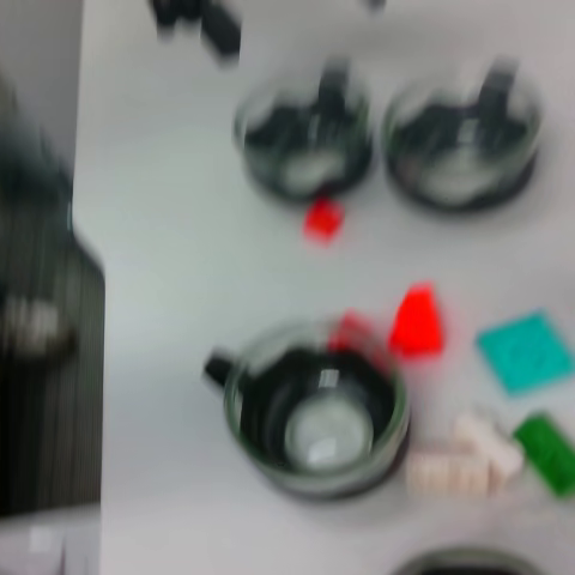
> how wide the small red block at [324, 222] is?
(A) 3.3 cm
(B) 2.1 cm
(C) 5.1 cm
(B)
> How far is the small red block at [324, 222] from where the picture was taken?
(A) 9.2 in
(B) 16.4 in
(B)
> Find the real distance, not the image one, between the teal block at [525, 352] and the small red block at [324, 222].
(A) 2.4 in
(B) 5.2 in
(B)
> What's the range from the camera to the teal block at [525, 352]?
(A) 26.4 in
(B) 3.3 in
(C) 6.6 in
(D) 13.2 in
(D)
